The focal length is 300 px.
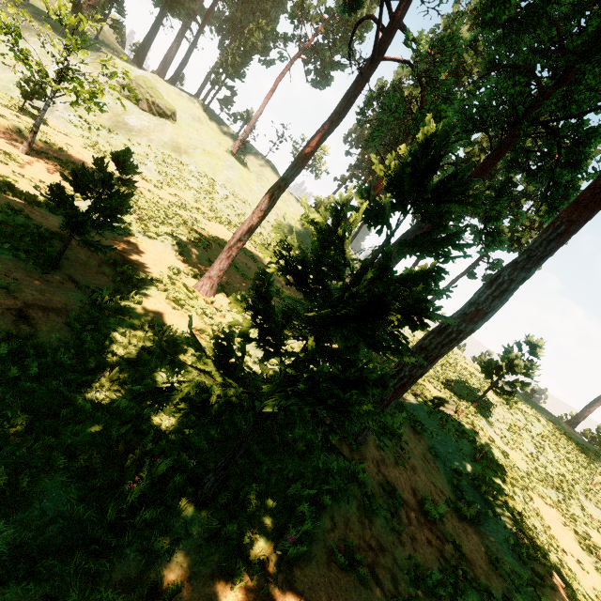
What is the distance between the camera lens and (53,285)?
24.1 feet

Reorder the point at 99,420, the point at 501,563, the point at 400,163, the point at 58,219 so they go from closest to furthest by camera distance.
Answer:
the point at 400,163
the point at 99,420
the point at 501,563
the point at 58,219

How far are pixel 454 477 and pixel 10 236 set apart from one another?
53.2 ft

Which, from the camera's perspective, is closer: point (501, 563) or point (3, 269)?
point (3, 269)

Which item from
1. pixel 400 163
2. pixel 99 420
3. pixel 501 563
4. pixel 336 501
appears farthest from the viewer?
pixel 501 563

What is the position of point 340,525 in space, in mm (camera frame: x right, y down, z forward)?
(833, 4695, 6273)

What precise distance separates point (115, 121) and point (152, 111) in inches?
230

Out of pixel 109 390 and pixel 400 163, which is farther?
pixel 109 390

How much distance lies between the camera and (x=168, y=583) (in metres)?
3.92

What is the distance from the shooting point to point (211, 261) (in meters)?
15.8

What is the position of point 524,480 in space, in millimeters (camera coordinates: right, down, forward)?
(12461, 10005, 16719)

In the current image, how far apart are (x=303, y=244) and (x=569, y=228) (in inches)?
1311

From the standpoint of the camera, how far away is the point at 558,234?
23.6ft

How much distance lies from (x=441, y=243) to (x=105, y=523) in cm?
555

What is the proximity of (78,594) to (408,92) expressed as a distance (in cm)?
3291

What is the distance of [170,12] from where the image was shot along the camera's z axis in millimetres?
47188

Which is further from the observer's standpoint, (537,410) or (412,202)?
(537,410)

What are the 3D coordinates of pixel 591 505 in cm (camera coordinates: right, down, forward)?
(1748, 1234, 1808)

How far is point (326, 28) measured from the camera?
43.8 m

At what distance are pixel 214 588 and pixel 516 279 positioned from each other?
28.6ft

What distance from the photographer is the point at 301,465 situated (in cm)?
654

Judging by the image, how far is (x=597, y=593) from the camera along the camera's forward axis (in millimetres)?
11266

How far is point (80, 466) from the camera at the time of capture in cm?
440
